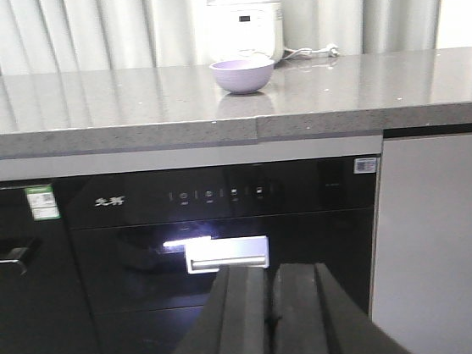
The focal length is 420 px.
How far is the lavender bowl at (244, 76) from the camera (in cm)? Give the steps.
Physical size ≈ 11.5 cm
Opposite edges: (214, 76), (270, 76)
Size in the image = 270 - 214 = 56 px
Depth = focal length × physical size / size in the image = 420 × 11.5 / 56 = 86.2 cm
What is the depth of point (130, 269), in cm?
85.2
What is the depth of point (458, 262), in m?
0.892
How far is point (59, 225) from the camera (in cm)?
79.8
